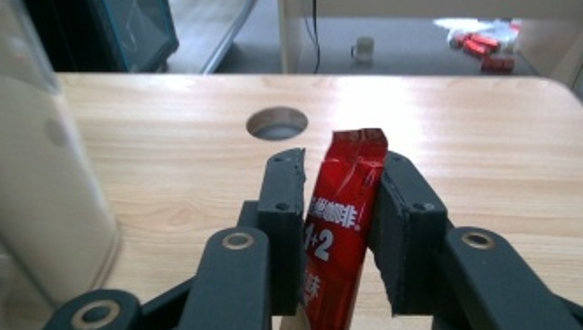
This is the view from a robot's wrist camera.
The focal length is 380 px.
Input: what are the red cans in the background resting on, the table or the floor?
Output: they look like they're on the grey floor beyond the table.
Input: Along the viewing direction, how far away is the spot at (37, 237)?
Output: 151 mm
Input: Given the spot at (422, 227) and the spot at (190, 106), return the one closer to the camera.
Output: the spot at (422, 227)
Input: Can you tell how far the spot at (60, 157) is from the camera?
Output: 165 mm
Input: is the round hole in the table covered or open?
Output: the round hole in the table is open, with no cover over it.
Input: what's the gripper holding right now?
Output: it's holding a red sachet with white writing and a 1+2 on it.
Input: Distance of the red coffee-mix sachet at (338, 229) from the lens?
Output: 87 mm
